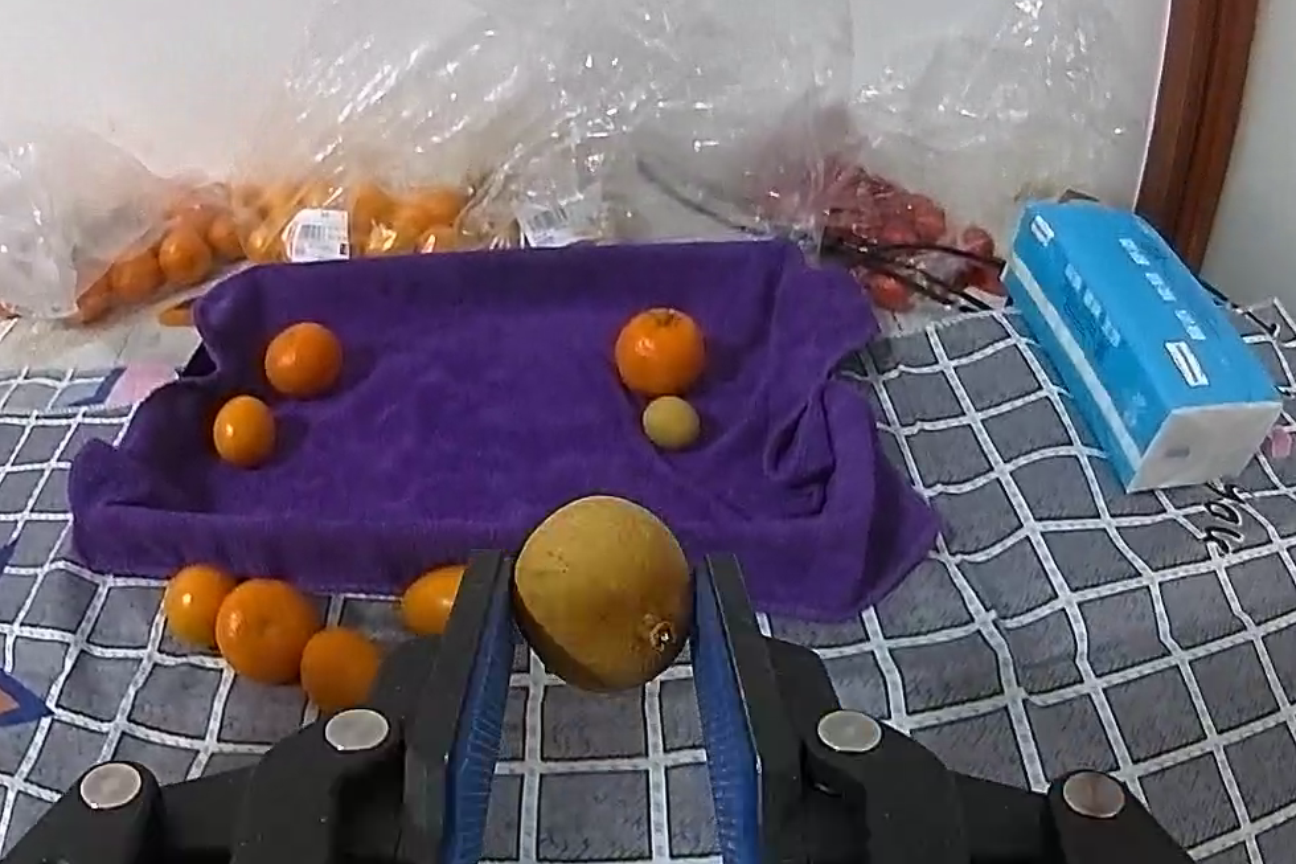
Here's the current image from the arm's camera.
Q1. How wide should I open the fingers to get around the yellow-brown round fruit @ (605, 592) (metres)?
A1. 0.025 m

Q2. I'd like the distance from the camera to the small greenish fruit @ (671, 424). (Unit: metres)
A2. 0.359 m

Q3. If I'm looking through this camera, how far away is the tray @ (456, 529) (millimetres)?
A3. 299 mm

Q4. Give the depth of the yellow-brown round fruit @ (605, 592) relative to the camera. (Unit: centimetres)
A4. 10.8 cm

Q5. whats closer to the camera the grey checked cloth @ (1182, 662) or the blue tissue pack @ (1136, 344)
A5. The grey checked cloth

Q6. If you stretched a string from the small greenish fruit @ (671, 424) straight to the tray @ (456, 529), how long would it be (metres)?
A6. 0.110 m

